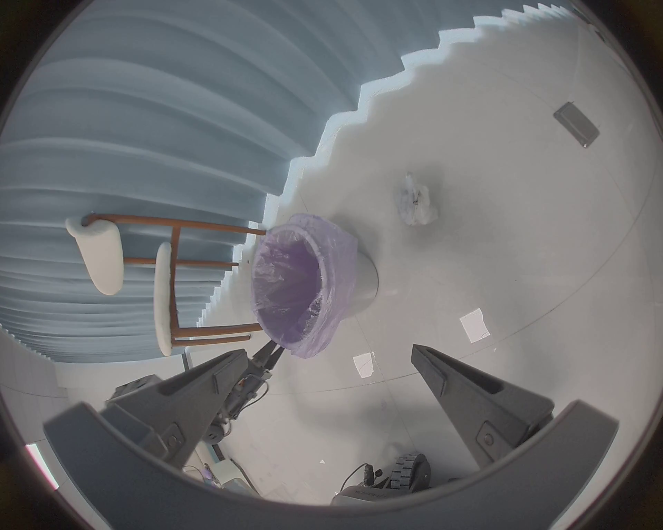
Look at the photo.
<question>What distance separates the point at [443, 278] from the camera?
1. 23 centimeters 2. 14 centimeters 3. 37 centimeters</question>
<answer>3. 37 centimeters</answer>
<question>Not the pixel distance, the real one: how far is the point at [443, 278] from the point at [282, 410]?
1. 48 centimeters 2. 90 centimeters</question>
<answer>2. 90 centimeters</answer>
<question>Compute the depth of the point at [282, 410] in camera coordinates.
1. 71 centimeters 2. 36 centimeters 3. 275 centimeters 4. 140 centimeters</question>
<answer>1. 71 centimeters</answer>
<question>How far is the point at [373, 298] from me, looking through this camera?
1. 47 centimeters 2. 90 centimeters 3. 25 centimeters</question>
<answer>1. 47 centimeters</answer>
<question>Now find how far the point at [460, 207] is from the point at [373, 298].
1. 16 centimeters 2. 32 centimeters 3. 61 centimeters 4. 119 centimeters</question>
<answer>2. 32 centimeters</answer>
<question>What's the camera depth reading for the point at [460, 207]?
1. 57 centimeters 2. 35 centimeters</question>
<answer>2. 35 centimeters</answer>
